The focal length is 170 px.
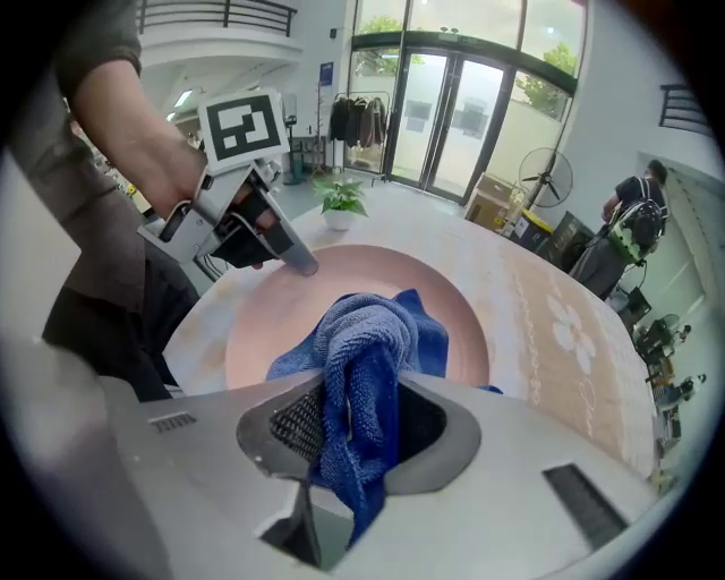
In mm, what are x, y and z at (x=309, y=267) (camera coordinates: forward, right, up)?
(199, -62, 23)

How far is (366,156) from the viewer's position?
288.7cm

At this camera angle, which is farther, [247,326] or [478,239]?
[478,239]

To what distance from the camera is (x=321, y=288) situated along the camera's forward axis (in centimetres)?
21.5

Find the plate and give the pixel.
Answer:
(283, 305)

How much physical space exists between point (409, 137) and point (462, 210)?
1552mm

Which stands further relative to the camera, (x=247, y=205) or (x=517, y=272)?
(x=517, y=272)

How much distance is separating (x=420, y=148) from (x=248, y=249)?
3389 mm

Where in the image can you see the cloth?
[364,340]

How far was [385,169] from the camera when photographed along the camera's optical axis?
2883 millimetres

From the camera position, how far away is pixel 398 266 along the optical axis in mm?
234

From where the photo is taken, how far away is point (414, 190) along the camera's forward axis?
281.4 centimetres

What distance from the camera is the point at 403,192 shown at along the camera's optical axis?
8.857 feet

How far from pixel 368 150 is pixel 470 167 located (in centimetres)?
185.8

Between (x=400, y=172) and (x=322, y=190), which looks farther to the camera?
(x=400, y=172)

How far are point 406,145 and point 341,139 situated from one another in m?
1.119

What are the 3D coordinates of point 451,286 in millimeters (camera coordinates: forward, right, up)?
(203, 114, 1)

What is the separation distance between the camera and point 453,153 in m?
2.164

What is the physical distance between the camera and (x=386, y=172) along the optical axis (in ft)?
9.583
